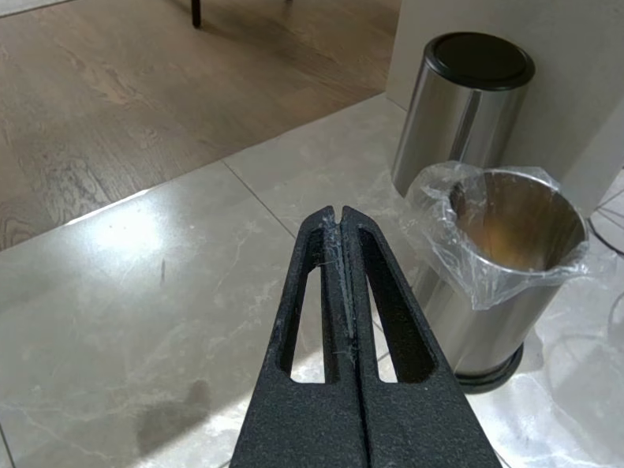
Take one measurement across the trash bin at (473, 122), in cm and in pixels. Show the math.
Physical size ≈ 19.7 cm
Edge pixels: (410, 105), (509, 132)
Size in the image = √((509 − 410)² + (132 − 105)²) = 103 px
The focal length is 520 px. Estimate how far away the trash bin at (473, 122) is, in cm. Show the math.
Distance from the camera = focal length × physical size / size in the image = 520 × 19.7 / 103 = 99.5 cm
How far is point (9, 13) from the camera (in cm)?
170.9
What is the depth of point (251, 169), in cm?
121.2
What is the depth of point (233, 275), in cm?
100.3
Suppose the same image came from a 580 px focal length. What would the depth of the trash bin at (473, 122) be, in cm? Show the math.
Distance from the camera = focal length × physical size / size in the image = 580 × 19.7 / 103 = 110.9 cm
